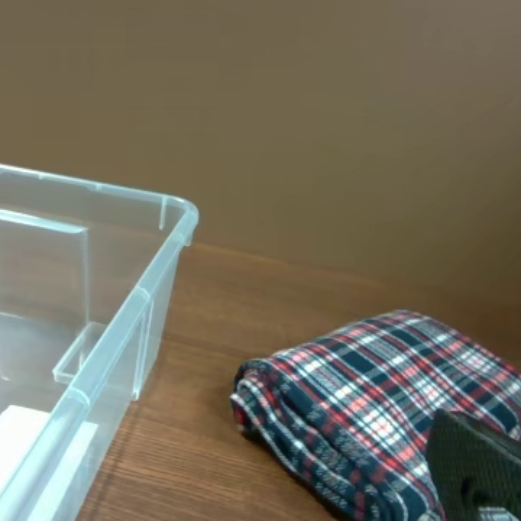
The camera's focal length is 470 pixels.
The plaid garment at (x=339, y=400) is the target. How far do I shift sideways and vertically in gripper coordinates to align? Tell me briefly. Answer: Go 8.3 cm right and 14.7 cm down.
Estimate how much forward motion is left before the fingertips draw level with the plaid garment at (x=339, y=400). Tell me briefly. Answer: Estimated 17.8 cm.
